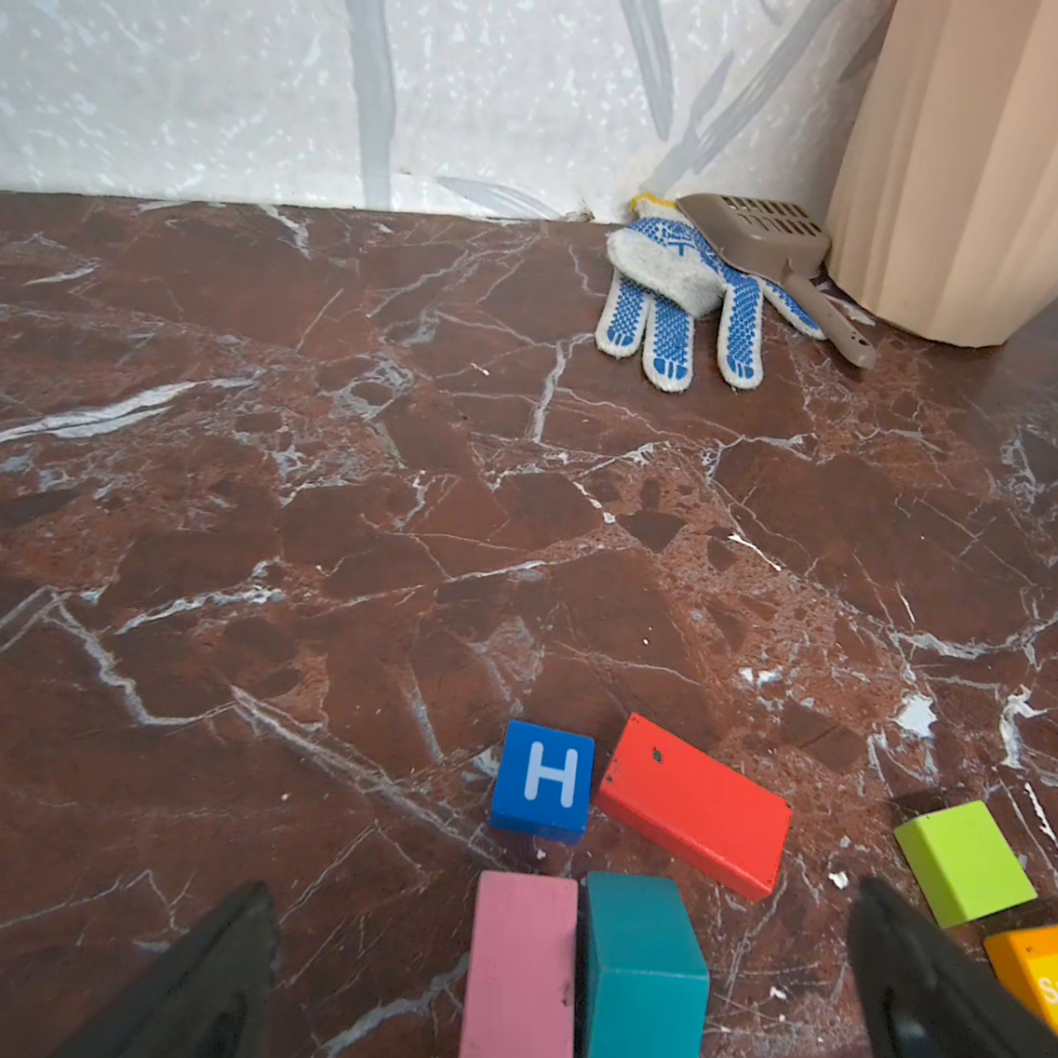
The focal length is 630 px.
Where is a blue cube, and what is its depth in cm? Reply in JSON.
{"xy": [542, 777], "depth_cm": 20.2}
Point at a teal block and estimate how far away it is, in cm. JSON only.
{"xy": [642, 956], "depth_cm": 16.8}
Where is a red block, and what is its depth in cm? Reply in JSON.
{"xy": [673, 793], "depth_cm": 20.7}
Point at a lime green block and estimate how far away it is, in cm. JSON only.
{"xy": [952, 843], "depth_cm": 21.2}
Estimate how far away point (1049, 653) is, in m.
0.287
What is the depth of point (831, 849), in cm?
21.9
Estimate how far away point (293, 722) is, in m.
0.215
